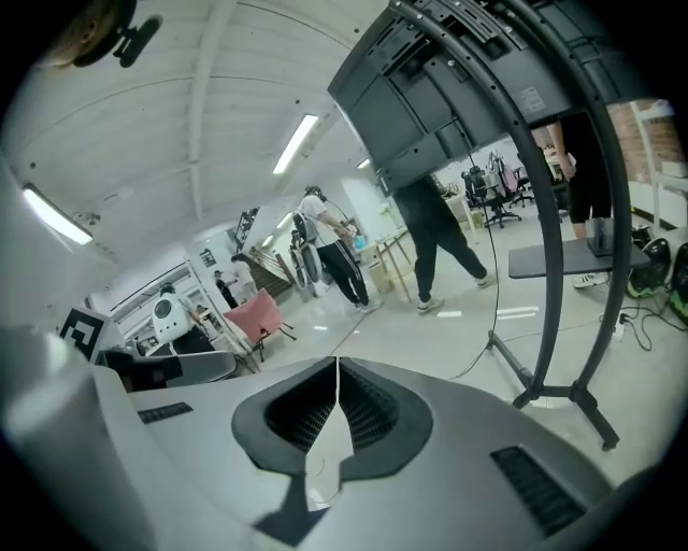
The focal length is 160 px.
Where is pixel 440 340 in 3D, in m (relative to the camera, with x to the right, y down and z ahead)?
(0.698, 0.457, 0.991)

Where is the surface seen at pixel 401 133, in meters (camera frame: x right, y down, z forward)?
(0.224, -0.519, 0.465)

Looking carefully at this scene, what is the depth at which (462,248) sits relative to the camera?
1.097m

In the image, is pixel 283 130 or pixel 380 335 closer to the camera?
pixel 380 335

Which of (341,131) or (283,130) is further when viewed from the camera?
(341,131)

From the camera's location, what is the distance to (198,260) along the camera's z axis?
2.529 m

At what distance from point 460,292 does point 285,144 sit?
3309mm

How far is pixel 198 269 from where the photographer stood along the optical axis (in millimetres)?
2510

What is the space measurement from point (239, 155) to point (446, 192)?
3.158 metres

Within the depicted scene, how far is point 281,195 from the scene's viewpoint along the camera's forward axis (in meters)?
3.738

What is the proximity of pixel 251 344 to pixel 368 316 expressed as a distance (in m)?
2.102

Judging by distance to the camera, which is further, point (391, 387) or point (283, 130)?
point (283, 130)

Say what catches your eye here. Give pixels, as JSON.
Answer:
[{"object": "screen stand", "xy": [560, 269]}]

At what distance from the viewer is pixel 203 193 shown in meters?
2.124

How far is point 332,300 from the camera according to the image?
2966 mm

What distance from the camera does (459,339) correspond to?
902 millimetres

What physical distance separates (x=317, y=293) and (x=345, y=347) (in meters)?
2.519

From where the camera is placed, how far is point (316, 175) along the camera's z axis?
13.372 feet
